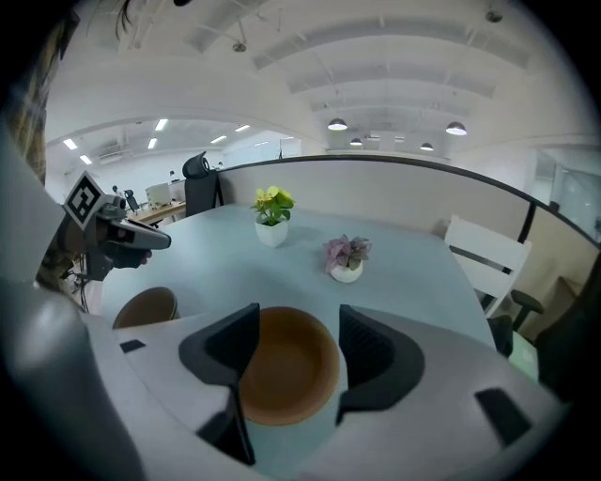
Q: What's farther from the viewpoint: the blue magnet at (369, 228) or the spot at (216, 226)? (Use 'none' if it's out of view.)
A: none
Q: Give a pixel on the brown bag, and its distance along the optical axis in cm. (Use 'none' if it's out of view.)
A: none
